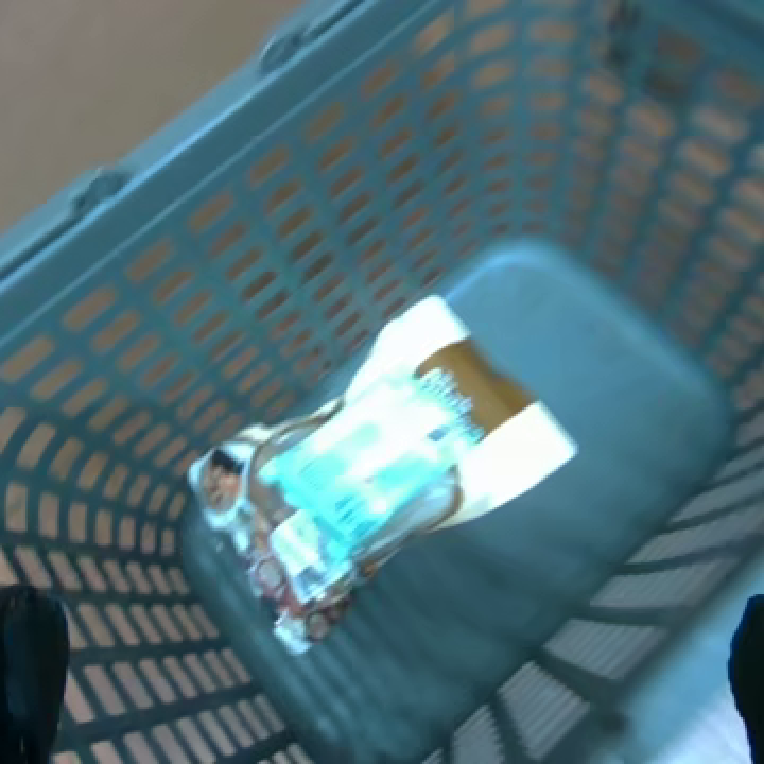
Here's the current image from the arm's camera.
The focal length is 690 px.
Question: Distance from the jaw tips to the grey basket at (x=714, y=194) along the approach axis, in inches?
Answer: 11.7 inches

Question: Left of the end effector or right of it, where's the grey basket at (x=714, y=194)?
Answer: right

